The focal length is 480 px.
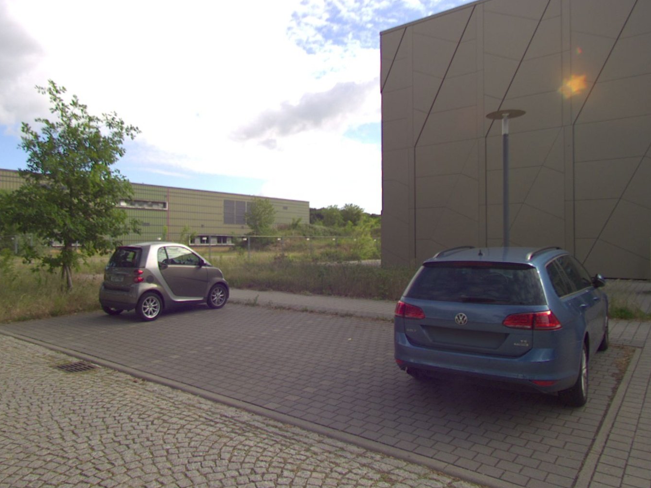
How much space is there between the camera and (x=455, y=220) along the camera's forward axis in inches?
745

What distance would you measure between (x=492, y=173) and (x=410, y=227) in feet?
12.0

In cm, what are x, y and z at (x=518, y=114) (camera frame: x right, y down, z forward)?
(420, -278, 1111)

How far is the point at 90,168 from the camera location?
12.3m

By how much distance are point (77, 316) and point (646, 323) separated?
36.4 feet

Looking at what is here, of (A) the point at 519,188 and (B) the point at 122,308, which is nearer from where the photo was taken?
(B) the point at 122,308

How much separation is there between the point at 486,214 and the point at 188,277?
1207 cm

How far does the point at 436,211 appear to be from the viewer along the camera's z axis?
19389 mm

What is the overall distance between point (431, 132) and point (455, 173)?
191 cm

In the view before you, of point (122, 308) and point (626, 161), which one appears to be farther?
point (626, 161)

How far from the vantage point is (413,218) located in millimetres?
19861

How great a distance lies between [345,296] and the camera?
12.8m

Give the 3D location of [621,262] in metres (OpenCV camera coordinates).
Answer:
(9.03, 0.53, 16.05)

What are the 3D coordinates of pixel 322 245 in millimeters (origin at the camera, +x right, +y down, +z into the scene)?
(-565, 137, 70952)

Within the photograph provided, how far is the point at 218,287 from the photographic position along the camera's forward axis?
10.8 metres

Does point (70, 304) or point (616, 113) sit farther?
point (616, 113)

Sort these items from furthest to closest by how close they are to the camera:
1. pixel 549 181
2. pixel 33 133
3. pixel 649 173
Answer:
pixel 549 181 → pixel 649 173 → pixel 33 133

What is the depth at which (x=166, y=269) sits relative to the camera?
9.69 meters

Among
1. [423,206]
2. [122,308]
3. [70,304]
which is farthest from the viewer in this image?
[423,206]

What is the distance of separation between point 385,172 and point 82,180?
12647mm

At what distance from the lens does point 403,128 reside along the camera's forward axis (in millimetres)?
20151

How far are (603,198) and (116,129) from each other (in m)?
14.9

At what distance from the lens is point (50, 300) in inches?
400
